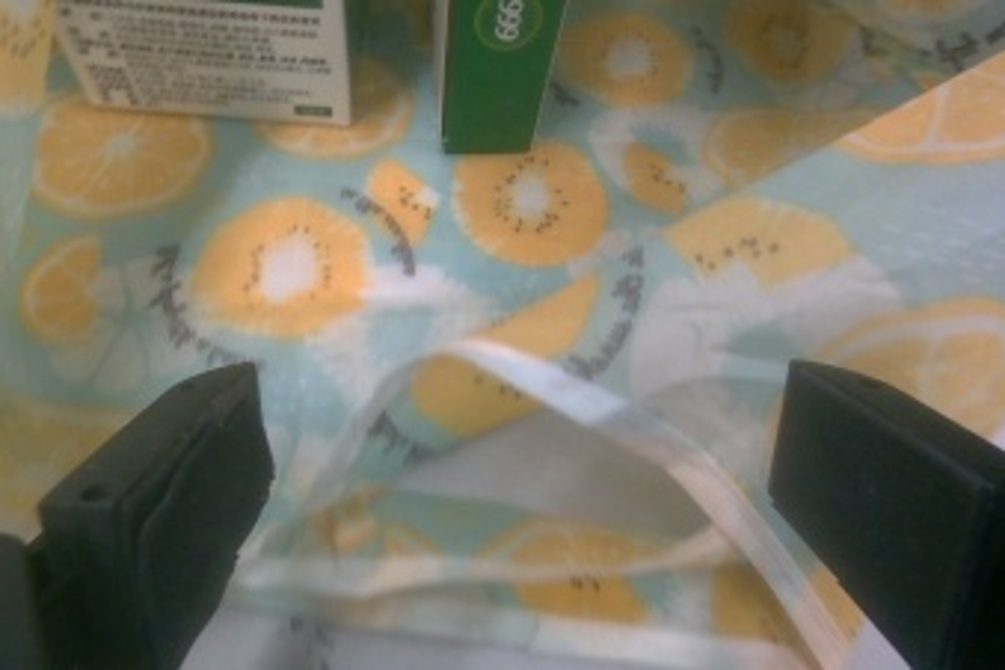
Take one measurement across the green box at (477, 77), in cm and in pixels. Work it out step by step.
Actual size ≈ 2.8 cm
Opposite edges: (440, 77), (546, 77)
Apparent size = 546 - 440 = 106 px
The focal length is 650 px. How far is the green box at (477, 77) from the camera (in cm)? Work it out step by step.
Distance = focal length · actual size / apparent size = 650 · 2.8 / 106 = 17.2 cm
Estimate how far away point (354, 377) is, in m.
0.16
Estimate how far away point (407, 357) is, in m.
0.16
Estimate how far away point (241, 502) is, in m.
0.09
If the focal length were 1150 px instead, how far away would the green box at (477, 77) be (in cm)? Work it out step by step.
Distance = focal length · actual size / apparent size = 1150 · 2.8 / 106 = 30.4 cm
